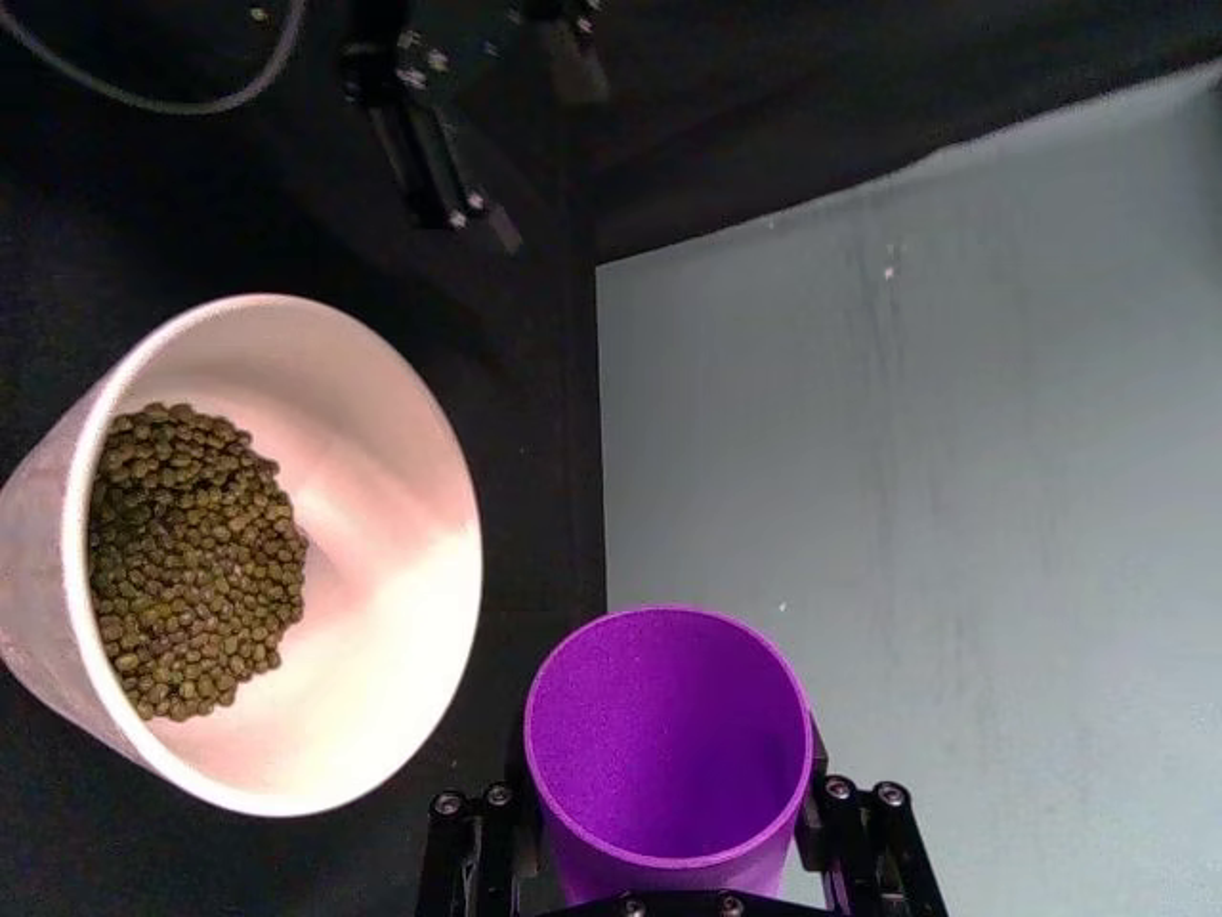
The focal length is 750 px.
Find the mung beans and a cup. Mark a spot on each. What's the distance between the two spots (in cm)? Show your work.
Mung beans: at (193, 558), depth ≈ 23.2 cm
Cup: at (669, 751), depth ≈ 16.7 cm
Difference across the image ≈ 14.6 cm
Depth difference = 23.2 - 16.7 = 6.5 cm
Distance = √(difference across the image² + depth difference²) = √(14.6² + 6.5²) = 16.0 cm
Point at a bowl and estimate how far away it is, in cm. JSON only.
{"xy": [392, 575], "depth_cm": 26.5}
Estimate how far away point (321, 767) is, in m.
0.21
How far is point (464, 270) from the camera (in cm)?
41.3
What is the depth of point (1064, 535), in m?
0.64
